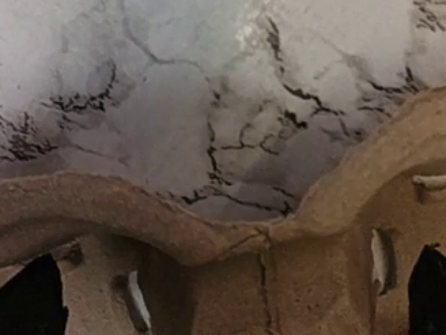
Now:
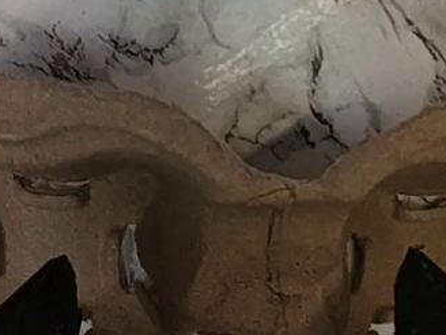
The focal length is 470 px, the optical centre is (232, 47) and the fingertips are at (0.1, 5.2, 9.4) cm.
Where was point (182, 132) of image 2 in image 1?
[124, 205]
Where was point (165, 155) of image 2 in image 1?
[115, 231]
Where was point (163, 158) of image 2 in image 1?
[116, 232]
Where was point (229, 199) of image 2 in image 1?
[195, 260]
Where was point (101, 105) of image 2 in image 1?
[32, 197]
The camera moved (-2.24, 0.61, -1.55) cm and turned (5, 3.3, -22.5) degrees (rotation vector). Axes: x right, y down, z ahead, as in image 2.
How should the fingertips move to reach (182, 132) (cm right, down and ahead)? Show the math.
In image 1: (124, 205)
Lens distortion: significant, but it mostly cancels in the depth
Corrected for the turn = (124, 205) rotated by (-5, -3.3, 22.5) degrees = (29, 192)
Parallax in x = 29 - 182 = -153 px
Pixels from centre = 29 - 232 = -203 px
Depth = (focal length · move right - pixels from centre · move ahead) / parallax = (470 · (-2.24) - (-203) · (-1.55)) / (-153) = (-1052.8 - 314.65) / (-153) = -1367.45 / (-153) = 8.9 cm
Right of the camera = (x - centre x) · depth / focal length = (182 - 232) · 8.9 / 470 = -0.9 cm
Down from the camera = (y - centre y) · depth / focal length = (132 - 47) · 8.9 / 470 = 1.6 cm
From the fingertips = (right, down, depth) - fingertips = (-0.9, 1.6, 8.9) - (0.1, 5.2, 9.4) = (-1.0, -3.6, -0.5) cm
Between the fingers? no
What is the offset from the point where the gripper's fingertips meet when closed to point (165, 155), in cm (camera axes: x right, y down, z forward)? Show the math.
In image 1: (115, 231)
Lens distortion: significant, but it mostly cancels in the depth
Corrected for the turn = (115, 231) rotated by (-5, -3.3, 22.5) degrees = (8, 215)
Parallax in x = 8 - 165 = -157 px
Pixels from centre = 8 - 232 = -224 px
Depth = (focal length · move right - pixels from centre · move ahead) / parallax = (470 · (-2.24) - (-224) · (-1.55)) / (-157) = (-1052.8 - 347.2) / (-157) = -1400 / (-157) = 8.9 cm
Right of the camera = (x - centre x) · depth / focal length = (165 - 232) · 8.9 / 470 = -1.3 cm
Down from the camera = (y - centre y) · depth / focal length = (155 - 47) · 8.9 / 470 = 2.0 cm
From the fingertips = (right, down, depth) - fingertips = (-1.3, 2.0, 8.9) - (0.1, 5.2, 9.4) = (-1.4, -3.2, -0.5) cm
Between the fingers? no
